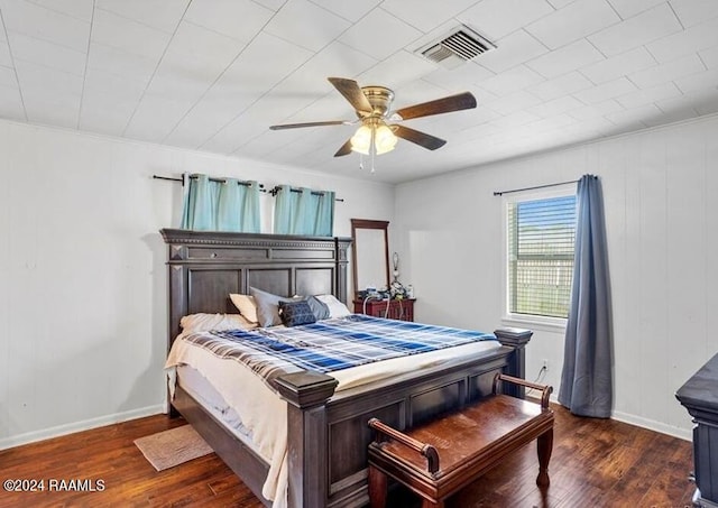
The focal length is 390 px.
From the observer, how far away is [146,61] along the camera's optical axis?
7.31 feet

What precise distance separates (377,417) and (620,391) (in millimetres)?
2691

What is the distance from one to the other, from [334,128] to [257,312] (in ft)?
6.20

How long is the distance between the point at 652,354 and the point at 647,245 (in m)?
0.95

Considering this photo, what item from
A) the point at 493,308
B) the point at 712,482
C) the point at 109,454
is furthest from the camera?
the point at 493,308

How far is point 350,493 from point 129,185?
3.27 metres

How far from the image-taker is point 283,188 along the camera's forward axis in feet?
14.8

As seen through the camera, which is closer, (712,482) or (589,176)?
(712,482)

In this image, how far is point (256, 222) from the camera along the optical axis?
4.33 metres

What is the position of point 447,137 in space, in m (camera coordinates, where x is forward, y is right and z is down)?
(3.60, 0.81, -1.07)

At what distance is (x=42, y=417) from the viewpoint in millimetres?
3217

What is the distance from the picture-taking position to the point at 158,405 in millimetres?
3771

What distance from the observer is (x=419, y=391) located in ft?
7.86

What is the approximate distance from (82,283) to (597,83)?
14.0 feet

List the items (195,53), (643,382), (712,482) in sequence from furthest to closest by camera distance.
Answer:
(643,382) > (195,53) > (712,482)

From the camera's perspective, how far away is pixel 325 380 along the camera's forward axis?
1.83m

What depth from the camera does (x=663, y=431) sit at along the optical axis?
10.8 ft

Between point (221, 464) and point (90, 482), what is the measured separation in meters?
0.81

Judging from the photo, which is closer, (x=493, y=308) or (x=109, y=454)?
(x=109, y=454)

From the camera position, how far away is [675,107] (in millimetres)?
2943

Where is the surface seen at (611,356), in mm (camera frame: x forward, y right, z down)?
(3623, 2326, 939)

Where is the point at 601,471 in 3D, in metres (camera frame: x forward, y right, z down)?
(2.67, 1.64, 1.47)

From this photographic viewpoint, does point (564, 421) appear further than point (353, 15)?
Yes
